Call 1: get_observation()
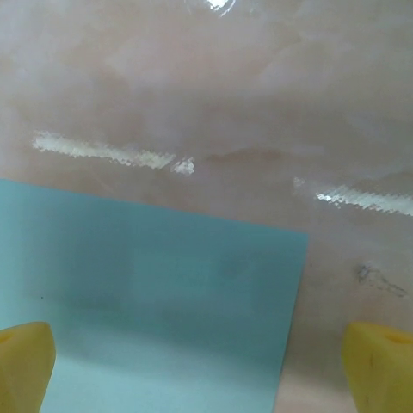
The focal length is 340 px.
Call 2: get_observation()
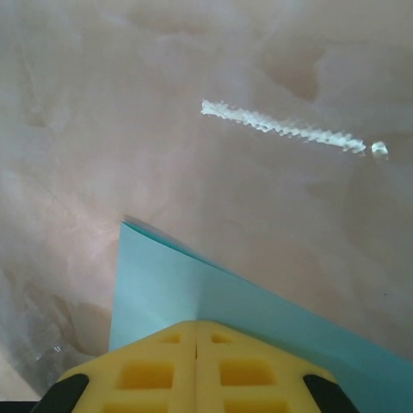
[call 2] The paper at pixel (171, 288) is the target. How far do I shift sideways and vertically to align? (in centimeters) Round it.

left: 1 cm; up: 1 cm

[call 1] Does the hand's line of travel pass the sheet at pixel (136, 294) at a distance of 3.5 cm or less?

yes

